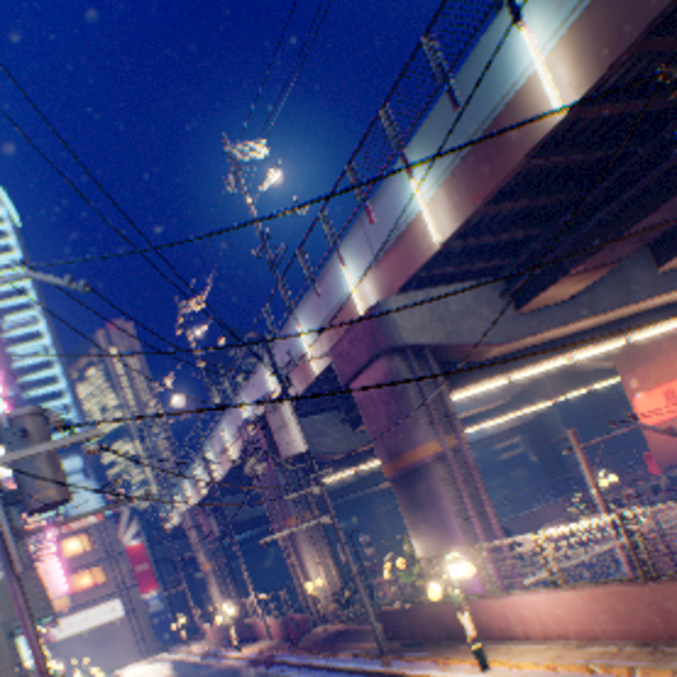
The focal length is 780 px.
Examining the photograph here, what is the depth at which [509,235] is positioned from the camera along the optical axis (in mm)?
21147

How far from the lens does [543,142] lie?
54.4 feet

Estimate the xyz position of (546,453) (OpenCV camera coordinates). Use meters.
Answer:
(17.40, 10.26, 66.79)

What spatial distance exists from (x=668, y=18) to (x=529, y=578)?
1731cm

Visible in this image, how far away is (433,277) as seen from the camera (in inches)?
883

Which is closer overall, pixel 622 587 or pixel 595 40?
pixel 622 587

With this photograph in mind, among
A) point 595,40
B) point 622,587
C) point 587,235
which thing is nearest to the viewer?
point 622,587

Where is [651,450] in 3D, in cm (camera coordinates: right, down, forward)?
(1482, 571, 3805)

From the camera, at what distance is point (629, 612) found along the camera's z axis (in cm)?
1319

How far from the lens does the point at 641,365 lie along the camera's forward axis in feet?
123

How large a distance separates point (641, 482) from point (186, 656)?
98.6 ft

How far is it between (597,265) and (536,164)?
5.41m

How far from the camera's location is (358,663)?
20.9 m

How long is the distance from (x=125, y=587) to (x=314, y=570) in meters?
33.7

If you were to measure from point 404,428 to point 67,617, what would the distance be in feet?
157

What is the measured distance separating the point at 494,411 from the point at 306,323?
15512mm

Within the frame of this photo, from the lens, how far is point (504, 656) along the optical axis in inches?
614

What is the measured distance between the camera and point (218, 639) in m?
48.4

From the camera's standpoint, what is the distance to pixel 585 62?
49.4ft

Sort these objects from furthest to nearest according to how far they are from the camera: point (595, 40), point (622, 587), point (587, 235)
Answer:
point (587, 235) → point (595, 40) → point (622, 587)

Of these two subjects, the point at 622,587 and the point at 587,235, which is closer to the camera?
the point at 622,587

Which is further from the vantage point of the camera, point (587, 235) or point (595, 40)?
point (587, 235)

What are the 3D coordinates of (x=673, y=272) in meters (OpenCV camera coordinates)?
(10.45, -1.76, 26.20)
